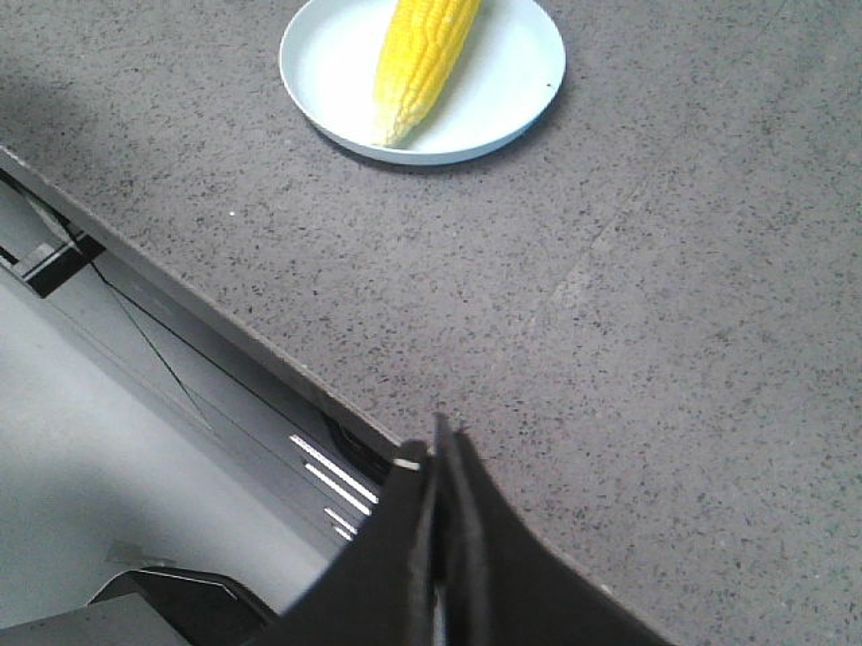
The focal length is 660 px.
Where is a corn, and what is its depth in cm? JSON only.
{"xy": [428, 30], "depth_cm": 40.0}
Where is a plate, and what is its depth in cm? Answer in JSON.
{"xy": [507, 74], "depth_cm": 44.5}
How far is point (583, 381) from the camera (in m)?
0.331
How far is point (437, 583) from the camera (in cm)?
9.5
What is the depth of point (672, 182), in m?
0.401
